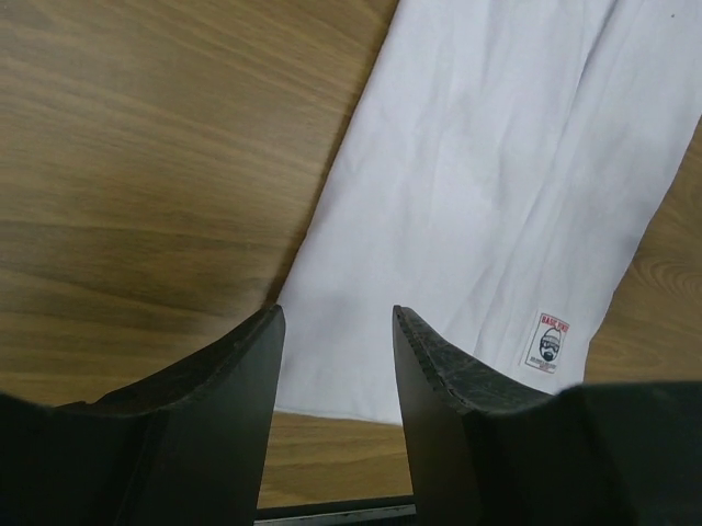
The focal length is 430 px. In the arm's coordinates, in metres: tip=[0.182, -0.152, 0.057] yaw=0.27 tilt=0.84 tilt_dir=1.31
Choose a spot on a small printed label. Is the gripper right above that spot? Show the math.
Small printed label: at (546, 342)
Where the gripper would land: (288, 288)
Error right in the image ≈ 0.178 m
Error up in the image ≈ -0.059 m
Image right, in the arm's axes = (cos(yaw), sin(yaw)) = (cos(0.27), sin(0.27)) = (0.964, 0.267)
Image up, in the arm's axes = (-sin(yaw), cos(yaw)) = (-0.267, 0.964)
Move = error right × image right + error up × image up = 0.178 × (0.964, 0.267) + (-0.059) × (-0.267, 0.964) = (0.187, -0.009) m
New position = tip + move = (0.182, -0.152) + (0.187, -0.009) = (0.369, -0.161) m
Distance to move = √(0.187² + (-0.009)²) = 0.187 m
Lined up (within 0.02 m)? 0.187 ≥ 0.02, so no
